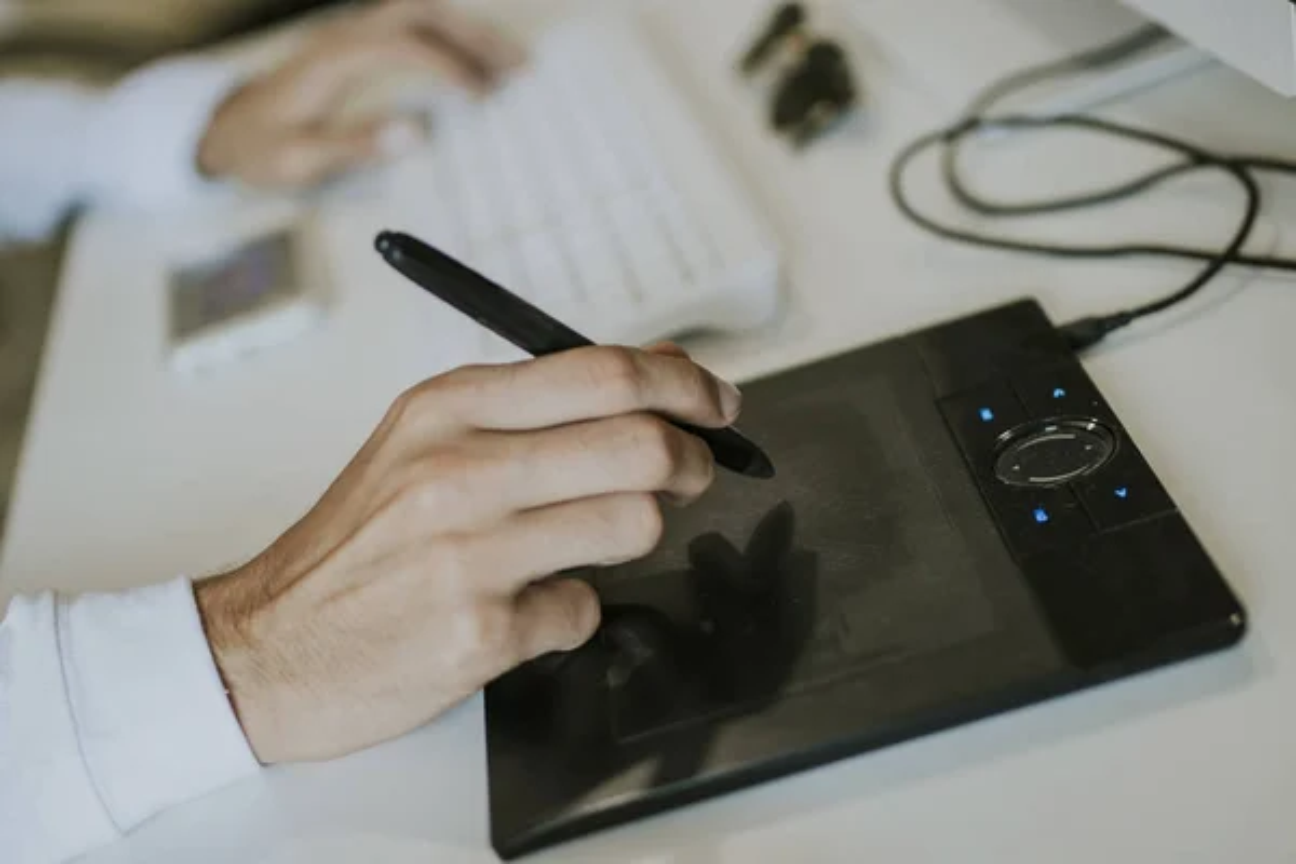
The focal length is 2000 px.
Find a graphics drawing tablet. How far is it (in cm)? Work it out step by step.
Location: (862, 586)
Edges: (493, 767), (1135, 450)
Apparent span = √((1135 - 493)² + (767 - 450)²) = 716 px
Real span ≈ 18.5 cm
Depth = focal length · real span / apparent span = 2000 · 18.5 / 716 = 51.7 cm
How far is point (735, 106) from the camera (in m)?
0.752
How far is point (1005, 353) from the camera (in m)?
0.572
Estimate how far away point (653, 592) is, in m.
0.540
